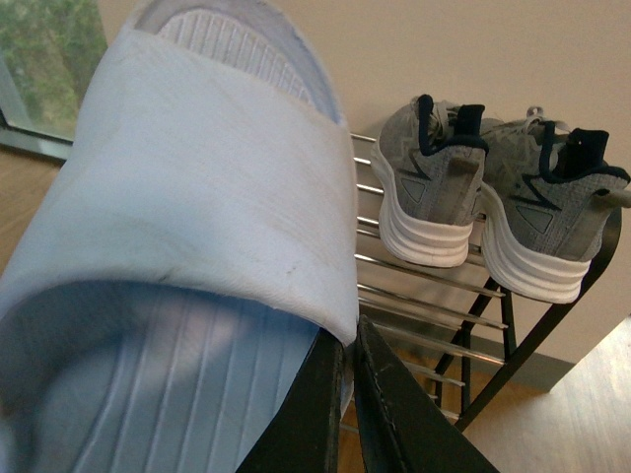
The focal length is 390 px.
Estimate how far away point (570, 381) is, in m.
0.814
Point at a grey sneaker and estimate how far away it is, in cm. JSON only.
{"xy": [550, 191], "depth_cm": 29.9}
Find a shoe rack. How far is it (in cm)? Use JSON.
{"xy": [432, 295], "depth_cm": 71.9}
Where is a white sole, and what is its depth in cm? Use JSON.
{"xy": [546, 278], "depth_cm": 31.5}
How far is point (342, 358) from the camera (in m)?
0.084
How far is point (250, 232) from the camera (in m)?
0.081
